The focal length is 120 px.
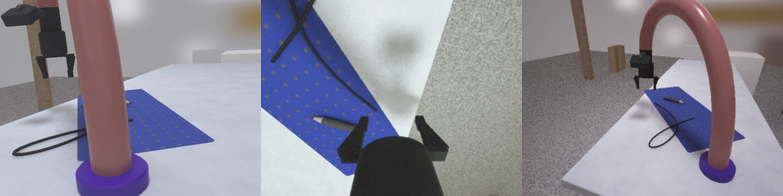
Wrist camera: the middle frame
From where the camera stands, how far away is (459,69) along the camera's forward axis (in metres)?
0.87

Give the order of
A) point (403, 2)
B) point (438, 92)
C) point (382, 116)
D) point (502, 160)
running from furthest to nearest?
point (502, 160), point (438, 92), point (382, 116), point (403, 2)

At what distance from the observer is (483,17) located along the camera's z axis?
0.72 metres

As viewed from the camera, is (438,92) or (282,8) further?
(438,92)

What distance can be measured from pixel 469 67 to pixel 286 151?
107.0 centimetres

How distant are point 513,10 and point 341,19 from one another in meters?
1.03

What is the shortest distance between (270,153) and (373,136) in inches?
11.51

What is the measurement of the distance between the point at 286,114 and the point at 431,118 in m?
1.02

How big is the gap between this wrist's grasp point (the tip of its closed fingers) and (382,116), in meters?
0.11

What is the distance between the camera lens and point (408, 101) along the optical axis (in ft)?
0.83

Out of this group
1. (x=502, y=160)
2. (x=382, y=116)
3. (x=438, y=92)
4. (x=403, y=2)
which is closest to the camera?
(x=403, y=2)

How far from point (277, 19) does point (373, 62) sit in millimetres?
156

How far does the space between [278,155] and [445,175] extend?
5.712 ft

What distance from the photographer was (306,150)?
32.1 centimetres

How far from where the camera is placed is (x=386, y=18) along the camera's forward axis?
183 mm

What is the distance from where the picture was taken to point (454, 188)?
164.9 cm

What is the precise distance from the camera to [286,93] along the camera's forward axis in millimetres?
240

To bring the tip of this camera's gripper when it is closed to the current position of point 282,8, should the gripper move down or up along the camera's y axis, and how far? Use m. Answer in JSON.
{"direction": "up", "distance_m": 0.160}

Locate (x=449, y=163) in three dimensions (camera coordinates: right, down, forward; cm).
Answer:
(66.7, 75.7, 138.6)

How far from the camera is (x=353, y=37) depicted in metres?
0.20

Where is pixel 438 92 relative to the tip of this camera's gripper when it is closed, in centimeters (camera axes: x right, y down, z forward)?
(37.4, -7.2, 79.3)

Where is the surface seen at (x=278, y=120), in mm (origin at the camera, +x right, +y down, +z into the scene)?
(-260, 52, 272)

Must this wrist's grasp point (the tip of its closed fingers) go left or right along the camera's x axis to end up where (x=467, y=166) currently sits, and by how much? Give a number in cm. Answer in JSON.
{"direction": "right", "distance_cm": 89.9}

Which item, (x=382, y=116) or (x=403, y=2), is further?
(x=382, y=116)

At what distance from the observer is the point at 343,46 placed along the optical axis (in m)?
0.20

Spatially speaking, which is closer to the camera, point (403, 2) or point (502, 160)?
point (403, 2)

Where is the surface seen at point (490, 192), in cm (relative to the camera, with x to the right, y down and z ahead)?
(142.3, 135.2, 171.3)
